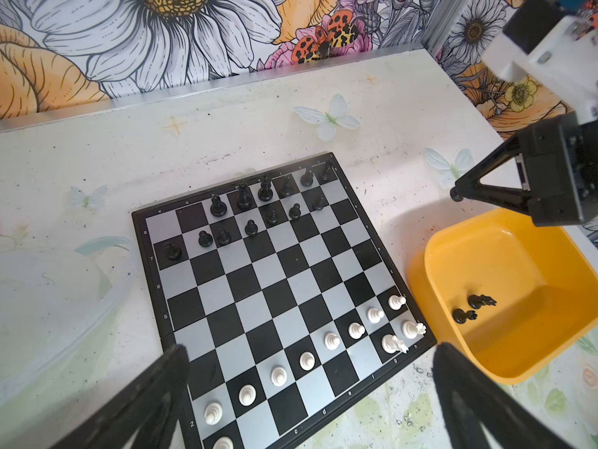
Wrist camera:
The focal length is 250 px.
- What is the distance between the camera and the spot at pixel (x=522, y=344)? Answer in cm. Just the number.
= 31.0
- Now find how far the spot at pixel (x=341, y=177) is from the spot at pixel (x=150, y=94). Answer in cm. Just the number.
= 33.7
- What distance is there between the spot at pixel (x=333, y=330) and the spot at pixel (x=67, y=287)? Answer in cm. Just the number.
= 29.6
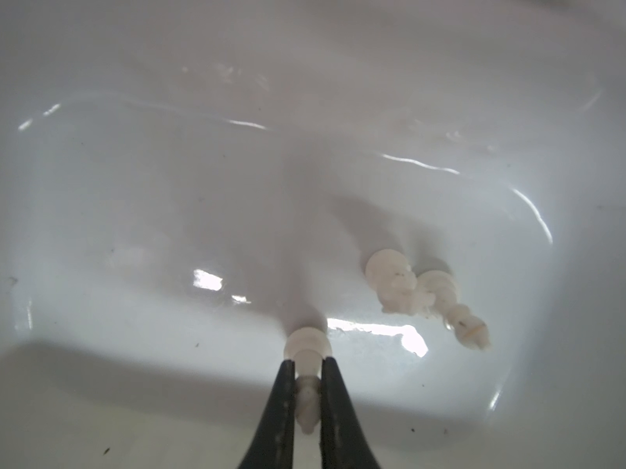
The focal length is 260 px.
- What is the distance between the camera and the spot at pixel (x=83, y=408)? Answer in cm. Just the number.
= 12.1
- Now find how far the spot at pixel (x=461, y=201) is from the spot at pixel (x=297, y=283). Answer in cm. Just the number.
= 7.3
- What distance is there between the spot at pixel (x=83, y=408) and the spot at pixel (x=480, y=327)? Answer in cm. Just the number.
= 16.8
